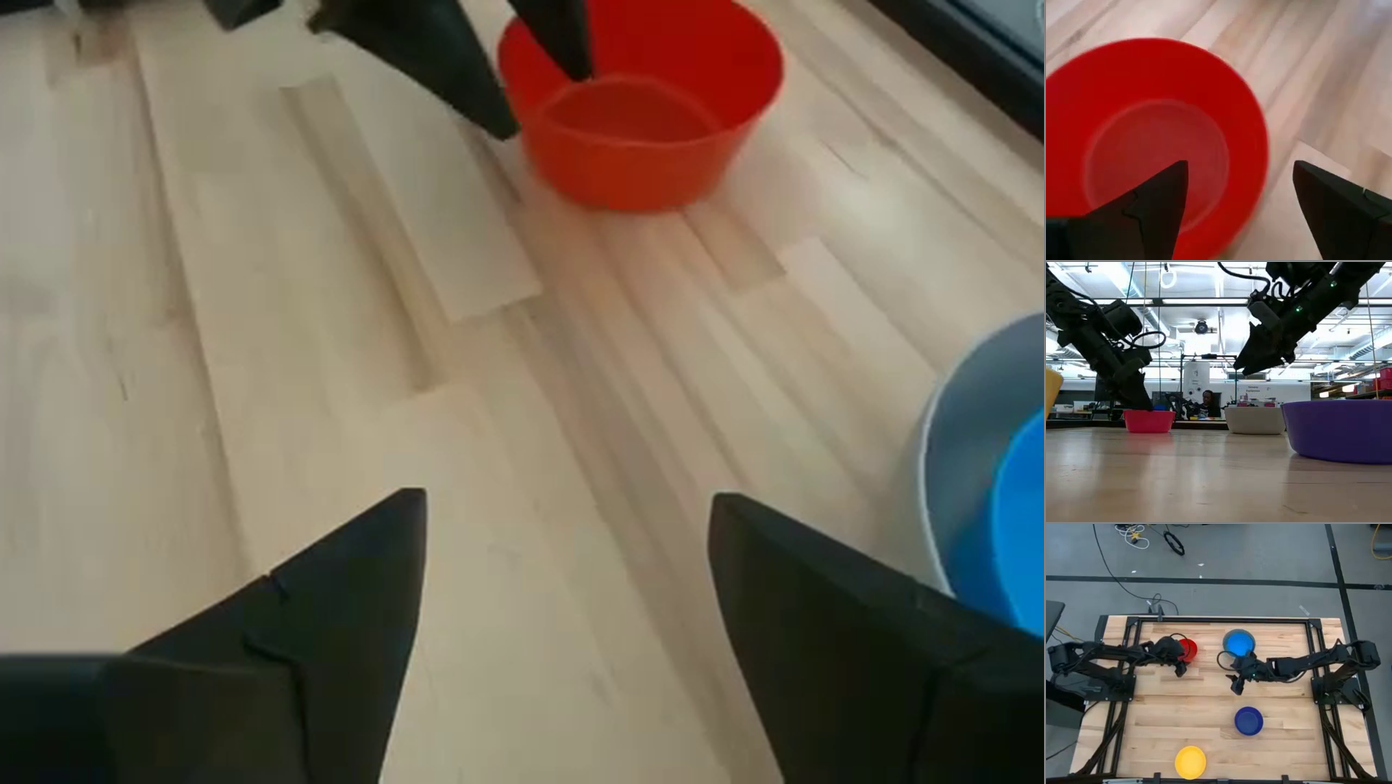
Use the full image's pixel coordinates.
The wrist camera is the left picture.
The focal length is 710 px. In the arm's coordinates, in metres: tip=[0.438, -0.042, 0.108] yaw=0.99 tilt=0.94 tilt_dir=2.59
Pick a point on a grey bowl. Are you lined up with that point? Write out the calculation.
Grey bowl: pixel (958, 445)
Going straight down, the gripper lands at: (565, 681)
Error right in the picture ≈ 0.124 m
Error up in the picture ≈ 0.062 m
Picture right, in the arm's axes = (cos(yaw), sin(yaw)) = (cos(0.99), sin(0.99)) = (0.549, 0.836)
Picture up, in the arm's axes = (-sin(yaw), cos(yaw)) = (-0.836, 0.549)
Move = error right * picture right + error up * picture up = 0.124 * (0.549, 0.836) + 0.062 * (-0.836, 0.549) = (0.016, 0.138) m
Goal = tip + move = (0.438, -0.042) + (0.016, 0.138) = (0.454, 0.096) m
Length of the move = sqrt(0.016^2 + 0.138^2) = 0.139 m
Lined up (within 0.02 m)? 0.139 >= 0.02, so no
